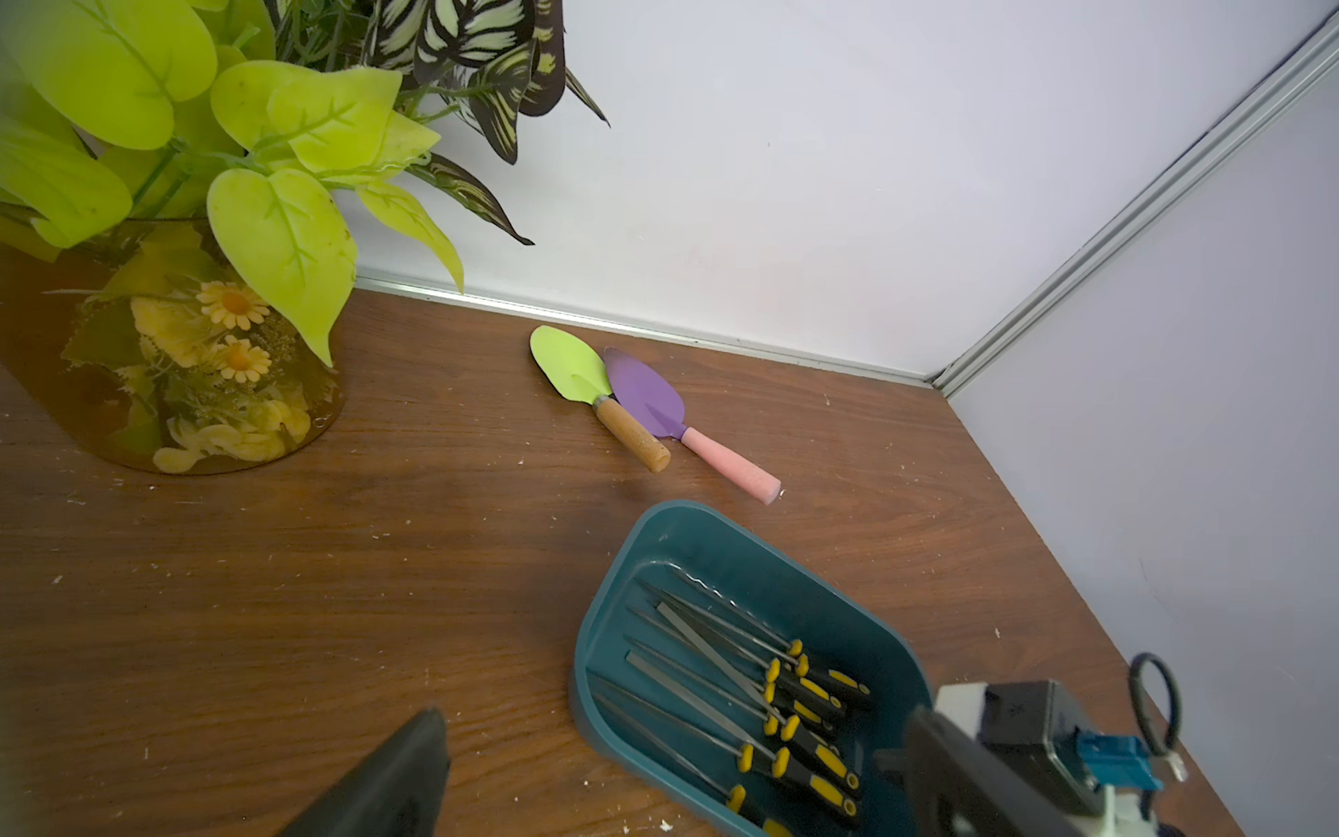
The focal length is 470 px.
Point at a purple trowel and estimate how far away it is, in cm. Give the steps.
Pixel: (644, 390)
Edges: (603, 357), (768, 504)
Size in the image = sqrt((768 - 603)**2 + (504 - 357)**2) = 221 px
Real size ~ 21.0 cm
Distance from the camera = focal length * real size / size in the image = 470 * 21.0 / 221 = 44.7 cm
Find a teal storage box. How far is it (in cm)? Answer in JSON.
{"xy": [685, 536], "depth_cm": 35.9}
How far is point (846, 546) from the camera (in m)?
0.489
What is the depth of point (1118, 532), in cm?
60.8
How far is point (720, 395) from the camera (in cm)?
53.9
